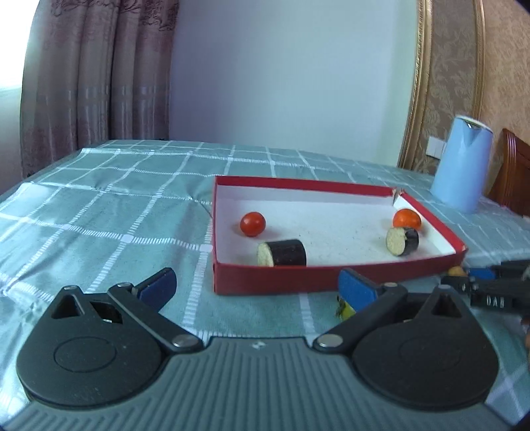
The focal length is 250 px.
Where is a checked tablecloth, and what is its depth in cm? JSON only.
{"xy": [99, 206], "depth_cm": 29.1}
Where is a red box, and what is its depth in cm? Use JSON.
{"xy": [331, 277], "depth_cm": 19.8}
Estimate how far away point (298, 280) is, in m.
0.195
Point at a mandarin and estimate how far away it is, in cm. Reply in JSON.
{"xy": [406, 219], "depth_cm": 30.8}
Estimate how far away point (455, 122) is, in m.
0.456
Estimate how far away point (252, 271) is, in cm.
18.2
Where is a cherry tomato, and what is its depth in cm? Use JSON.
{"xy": [252, 224], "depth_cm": 26.8}
